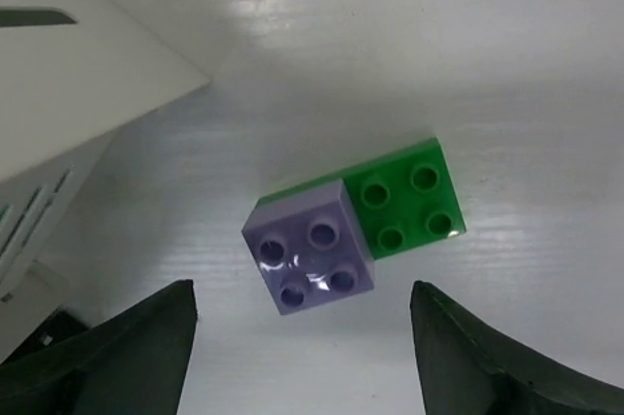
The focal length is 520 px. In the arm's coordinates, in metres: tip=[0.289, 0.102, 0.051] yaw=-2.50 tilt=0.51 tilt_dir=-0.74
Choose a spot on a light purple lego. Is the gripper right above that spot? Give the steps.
Light purple lego: pixel (310, 257)
Where the gripper would land: (304, 283)
Error right in the image ~ 0.001 m
Error up in the image ~ 0.008 m
Image right, in the arm's axes = (cos(yaw), sin(yaw)) = (cos(-2.50), sin(-2.50)) = (-0.801, -0.598)
Image up, in the arm's axes = (-sin(yaw), cos(yaw)) = (0.598, -0.801)
Move = error right * image right + error up * image up = 0.001 * (-0.801, -0.598) + 0.008 * (0.598, -0.801) = (0.004, -0.007) m
Target = tip + move = (0.289, 0.102) + (0.004, -0.007) = (0.293, 0.095) m
Distance to move = sqrt(0.004**2 + (-0.007)**2) = 0.008 m
Lined up (within 0.02 m)? 0.008 < 0.02, so yes
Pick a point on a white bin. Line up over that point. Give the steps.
White bin: pixel (5, 85)
Where the gripper would land: (304, 283)
Error right in the image ~ -0.048 m
Error up in the image ~ 0.062 m
Image right, in the arm's axes = (cos(yaw), sin(yaw)) = (cos(-2.50), sin(-2.50)) = (-0.801, -0.598)
Image up, in the arm's axes = (-sin(yaw), cos(yaw)) = (0.598, -0.801)
Move = error right * image right + error up * image up = -0.048 * (-0.801, -0.598) + 0.062 * (0.598, -0.801) = (0.076, -0.021) m
Target = tip + move = (0.289, 0.102) + (0.076, -0.021) = (0.365, 0.081) m
Distance to move = sqrt(0.076**2 + (-0.021)**2) = 0.079 m
Lined up before moving (within 0.02 m)? 0.079 >= 0.02, so no
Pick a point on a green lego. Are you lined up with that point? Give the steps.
Green lego: pixel (415, 196)
Where the gripper would land: (304, 283)
Error right in the image ~ 0.032 m
Error up in the image ~ 0.021 m
Image right, in the arm's axes = (cos(yaw), sin(yaw)) = (cos(-2.50), sin(-2.50)) = (-0.801, -0.598)
Image up, in the arm's axes = (-sin(yaw), cos(yaw)) = (0.598, -0.801)
Move = error right * image right + error up * image up = 0.032 * (-0.801, -0.598) + 0.021 * (0.598, -0.801) = (-0.013, -0.036) m
Target = tip + move = (0.289, 0.102) + (-0.013, -0.036) = (0.276, 0.066) m
Distance to move = sqrt((-0.013)**2 + (-0.036)**2) = 0.038 m
Lined up (within 0.02 m)? 0.038 >= 0.02, so no
